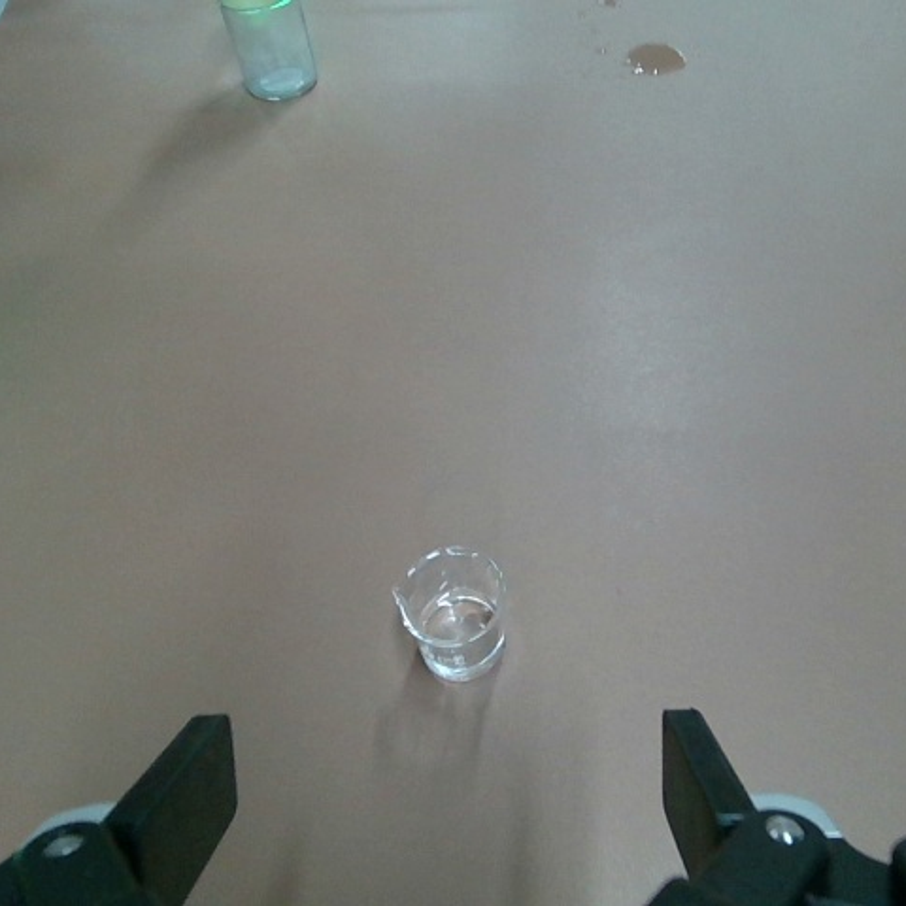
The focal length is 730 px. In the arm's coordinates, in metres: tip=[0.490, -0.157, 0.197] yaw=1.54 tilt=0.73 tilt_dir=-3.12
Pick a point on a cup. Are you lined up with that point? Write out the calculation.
Cup: pixel (450, 599)
Going straight down, the gripper lands at: (496, 844)
Offset right in the picture ≈ -0.025 m
Offset up in the picture ≈ 0.122 m
Picture right, in the arm's axes = (cos(yaw), sin(yaw)) = (cos(1.54), sin(1.54)) = (0.031, 1.000)
Picture up, in the arm's axes = (-sin(yaw), cos(yaw)) = (-1.000, 0.031)
Move = offset right × picture right + offset up × picture up = -0.025 × (0.031, 1.000) + 0.122 × (-1.000, 0.031) = (-0.123, -0.021) m
Goal = tip + move = (0.490, -0.157) + (-0.123, -0.021) = (0.367, -0.178) m
Distance to move = √((-0.123)² + (-0.021)²) = 0.125 m
Lined up (within 0.02 m)? 0.125 ≥ 0.02, so no
